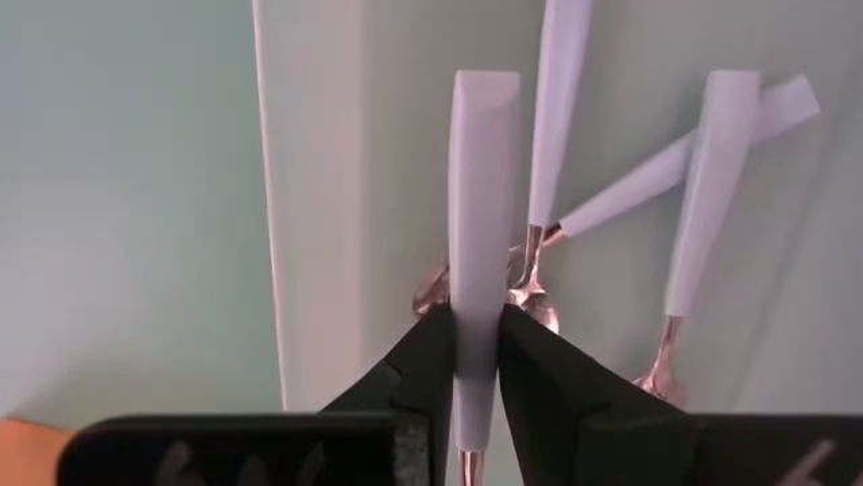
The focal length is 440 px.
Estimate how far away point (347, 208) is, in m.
0.188
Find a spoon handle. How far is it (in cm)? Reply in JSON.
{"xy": [730, 107], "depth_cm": 14.6}
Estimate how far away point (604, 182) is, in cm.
16.8
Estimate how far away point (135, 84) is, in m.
0.180
